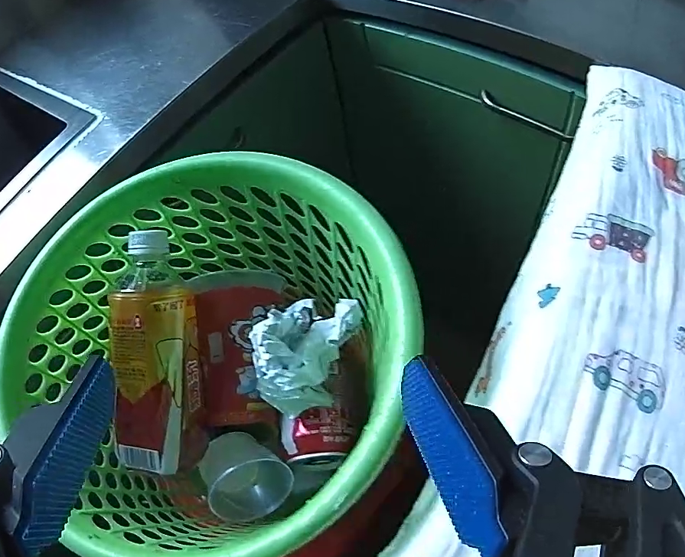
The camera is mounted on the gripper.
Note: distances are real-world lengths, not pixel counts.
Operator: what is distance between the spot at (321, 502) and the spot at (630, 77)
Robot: ~0.389 m
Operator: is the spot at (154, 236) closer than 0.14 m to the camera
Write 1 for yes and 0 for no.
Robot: 0
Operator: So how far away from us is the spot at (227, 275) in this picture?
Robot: The camera is 0.351 m from the spot at (227, 275).
